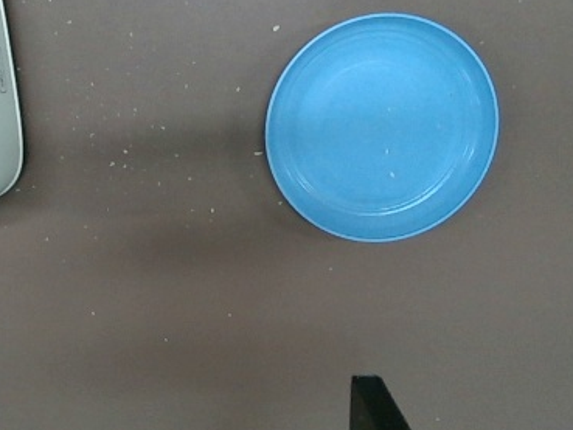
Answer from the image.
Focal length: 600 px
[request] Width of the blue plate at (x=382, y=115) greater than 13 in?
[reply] nope
